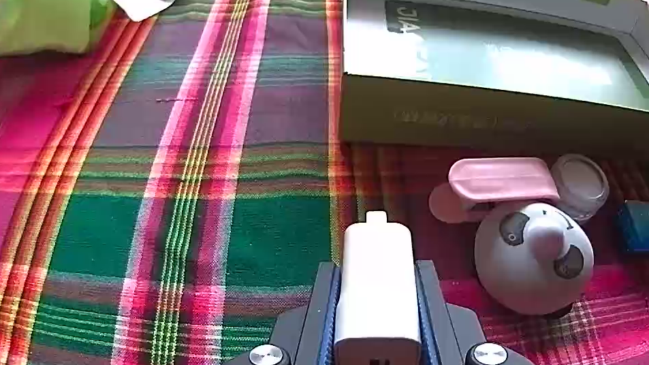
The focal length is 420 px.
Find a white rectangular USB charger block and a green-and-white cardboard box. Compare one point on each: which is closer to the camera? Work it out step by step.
White rectangular USB charger block: pixel (378, 340), depth ≈ 8.8 cm
Green-and-white cardboard box: pixel (502, 58), depth ≈ 23.5 cm
Compare the depths: 8.8 < 23.5
Answer: white rectangular USB charger block
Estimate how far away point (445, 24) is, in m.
0.251
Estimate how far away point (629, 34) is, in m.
0.290
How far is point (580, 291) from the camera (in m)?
0.132
